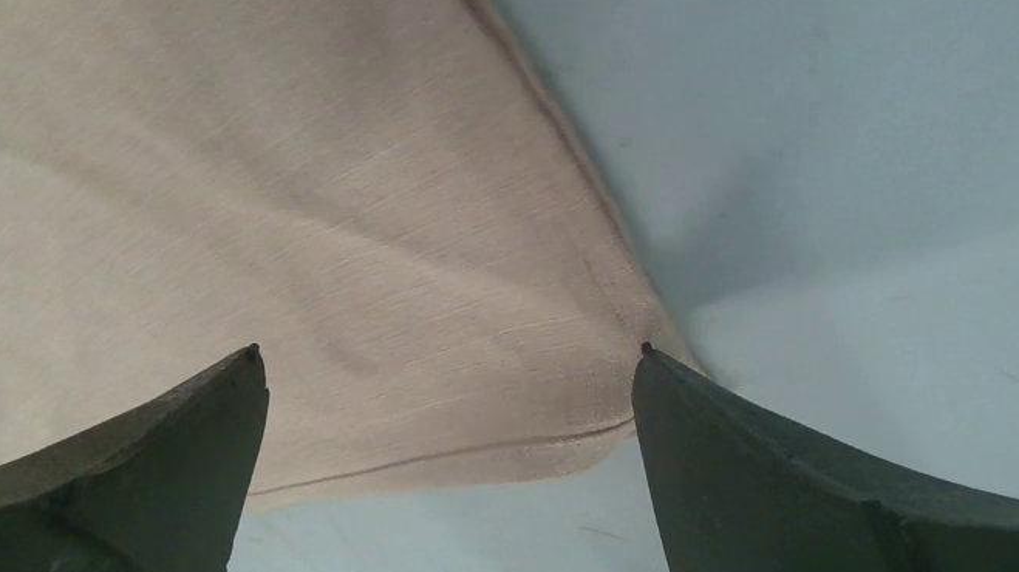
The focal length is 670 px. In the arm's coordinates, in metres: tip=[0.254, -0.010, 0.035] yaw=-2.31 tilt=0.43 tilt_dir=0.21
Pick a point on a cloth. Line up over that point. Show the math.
Cloth: at (183, 138)
Going straight down, the gripper lands at: (482, 299)
Error right in the image: about -0.080 m
Error up in the image: about 0.031 m
Image right, in the arm's axes = (cos(yaw), sin(yaw)) = (cos(-2.31), sin(-2.31)) = (-0.674, -0.739)
Image up, in the arm's axes = (-sin(yaw), cos(yaw)) = (0.739, -0.674)
Move = error right * image right + error up * image up = -0.080 * (-0.674, -0.739) + 0.031 * (0.739, -0.674) = (0.077, 0.038) m
Target = tip + move = (0.254, -0.010) + (0.077, 0.038) = (0.331, 0.028) m
Length of the move = sqrt(0.077^2 + 0.038^2) = 0.086 m
Lined up already (within 0.02 m)? 0.086 >= 0.02, so no
